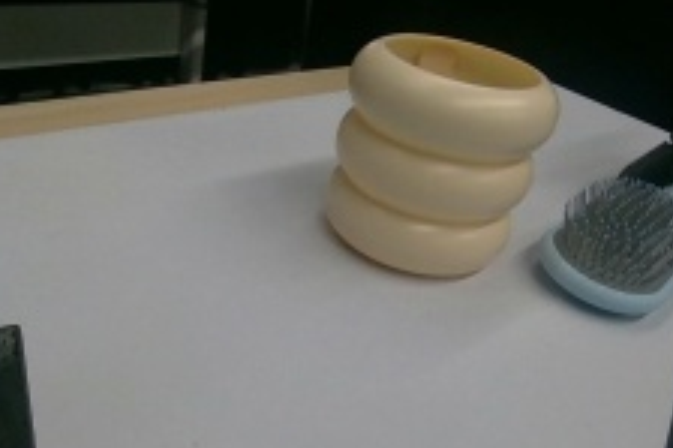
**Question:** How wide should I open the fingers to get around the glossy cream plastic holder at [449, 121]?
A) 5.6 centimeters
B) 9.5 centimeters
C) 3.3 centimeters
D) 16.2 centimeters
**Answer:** B

